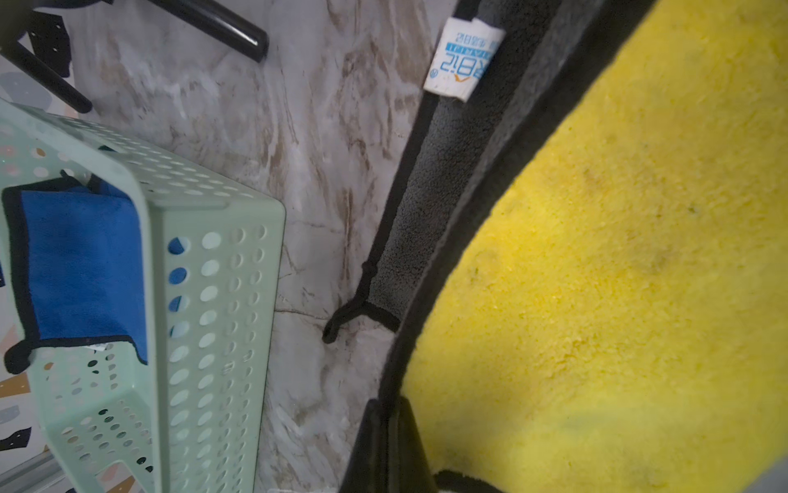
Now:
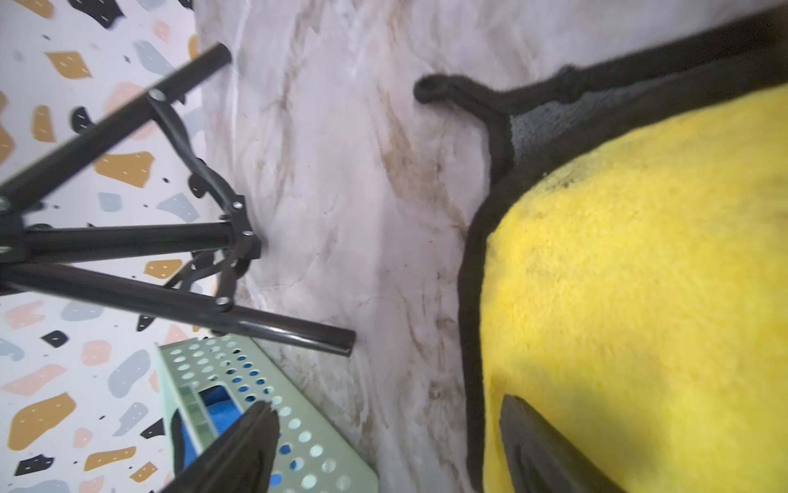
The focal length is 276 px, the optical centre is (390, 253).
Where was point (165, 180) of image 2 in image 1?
out of view
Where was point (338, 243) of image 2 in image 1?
out of view
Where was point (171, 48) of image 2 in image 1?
out of view
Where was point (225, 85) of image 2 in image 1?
out of view
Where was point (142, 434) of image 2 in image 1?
out of view
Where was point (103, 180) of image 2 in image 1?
out of view
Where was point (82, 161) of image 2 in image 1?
out of view
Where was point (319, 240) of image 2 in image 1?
out of view
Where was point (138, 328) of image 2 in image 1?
out of view
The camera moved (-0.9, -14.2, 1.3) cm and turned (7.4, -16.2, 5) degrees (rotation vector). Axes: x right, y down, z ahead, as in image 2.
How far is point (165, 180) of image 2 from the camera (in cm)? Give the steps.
Same point in image 1: out of view, so can't triangulate
Depth by eye ≈ 35.1 cm
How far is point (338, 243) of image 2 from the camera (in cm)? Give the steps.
Same point in image 1: out of view, so can't triangulate
Depth by eye ≈ 18.2 cm
